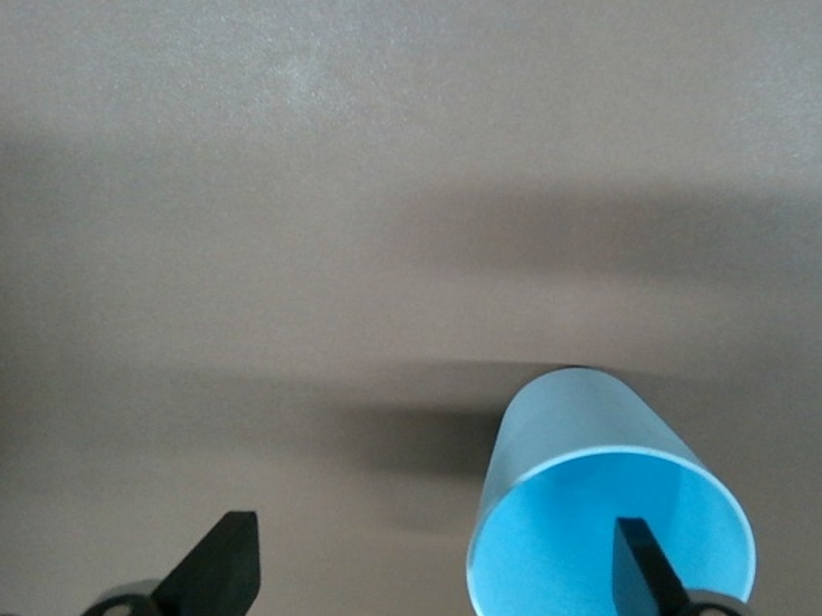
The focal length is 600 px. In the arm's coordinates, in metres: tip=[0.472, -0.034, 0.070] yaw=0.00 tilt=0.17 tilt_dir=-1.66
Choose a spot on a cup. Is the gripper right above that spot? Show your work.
Cup: pixel (526, 577)
Spot straight below the gripper: (451, 429)
Offset right in the picture ≈ 0.027 m
Offset up in the picture ≈ -0.028 m
Picture right, in the arm's axes = (cos(yaw), sin(yaw)) = (cos(0.00), sin(0.00)) = (1.000, 0.000)
Picture up, in the arm's axes = (-sin(yaw), cos(yaw)) = (0.000, 1.000)
Move = offset right × picture right + offset up × picture up = 0.027 × (1.000, 0.000) + (-0.028) × (0.000, 1.000) = (0.027, -0.028) m
New position = tip + move = (0.472, -0.034) + (0.027, -0.028) = (0.499, -0.062) m
Distance to move = √(0.027² + (-0.028)²) = 0.039 m
Lined up (within 0.02 m)? 0.039 ≥ 0.02, so no
